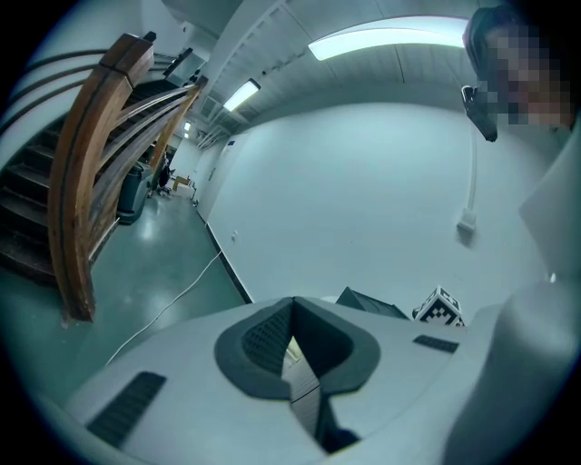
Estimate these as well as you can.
Checking: how far is the spot at pixel (278, 212) from my camera right now, in m? Round it. -> 1.2 m, roughly.
The spot at pixel (378, 134) further away than the spot at pixel (212, 144)? Write 1 for yes and 0 for no. -> 0
What depth does the camera see the spot at pixel (279, 163) at, in m? Round it. -> Depth: 1.4 m.
Could you estimate how far the spot at pixel (225, 247) is from the camera, in m? Round it. -> I'd say 1.7 m.
Quick one: depth of the spot at pixel (342, 151), in m? Round it. -> Around 0.9 m.
How far into the scene is the spot at pixel (208, 214), counting from the camera, in m? Round it. -> Its depth is about 2.4 m.
If you measured straight from the spot at pixel (225, 247) to the spot at pixel (378, 134) with a ruler, what would you get, in m? Round it. -> Around 1.9 m, point to point.
